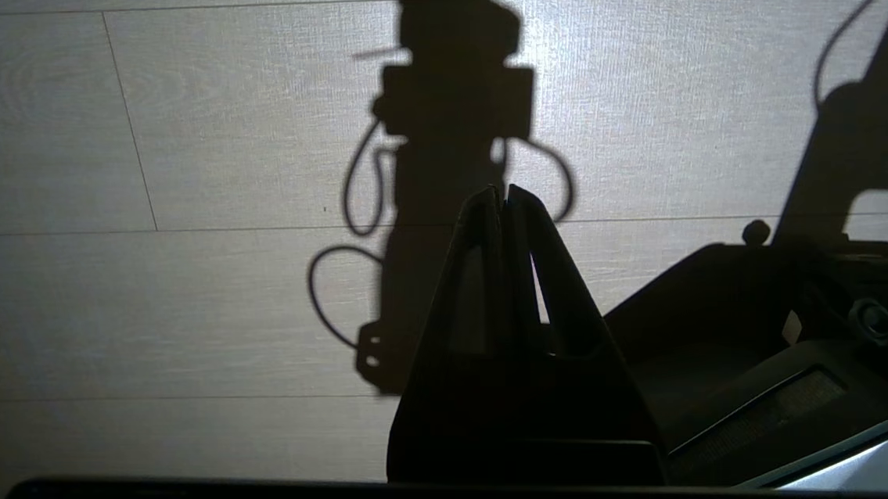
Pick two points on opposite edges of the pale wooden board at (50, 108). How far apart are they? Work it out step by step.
Physical size ≈ 20.0 cm
Opposite edges: (48, 15), (54, 230)
Size in the image = √((54 − 48)² + (230 − 15)²) = 215 px
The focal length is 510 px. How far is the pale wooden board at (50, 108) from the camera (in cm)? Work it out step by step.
Depth = focal length × physical size ÷ size in the image = 510 × 20.0 ÷ 215 = 47.4 cm
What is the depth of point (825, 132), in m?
0.445
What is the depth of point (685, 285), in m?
0.498
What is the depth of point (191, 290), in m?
0.510
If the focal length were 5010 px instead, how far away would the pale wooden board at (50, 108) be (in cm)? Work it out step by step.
Depth = focal length × physical size ÷ size in the image = 5010 × 20.0 ÷ 215 = 466.0 cm
